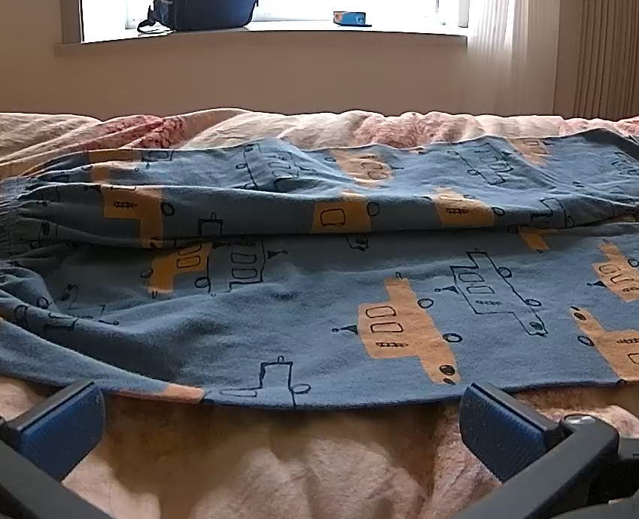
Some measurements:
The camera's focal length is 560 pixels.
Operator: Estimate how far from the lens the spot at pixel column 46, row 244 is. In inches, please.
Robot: It's 14.3 inches away.
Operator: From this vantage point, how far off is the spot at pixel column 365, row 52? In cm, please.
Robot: The spot at pixel column 365, row 52 sits about 166.8 centimeters away.
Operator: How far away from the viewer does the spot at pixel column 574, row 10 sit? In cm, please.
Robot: It's 149.3 centimeters away.
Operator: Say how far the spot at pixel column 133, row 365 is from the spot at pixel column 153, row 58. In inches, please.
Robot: Best guess: 60.3 inches.
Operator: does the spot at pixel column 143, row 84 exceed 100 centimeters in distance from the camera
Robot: Yes.
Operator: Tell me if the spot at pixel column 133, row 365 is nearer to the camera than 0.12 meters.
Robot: No.
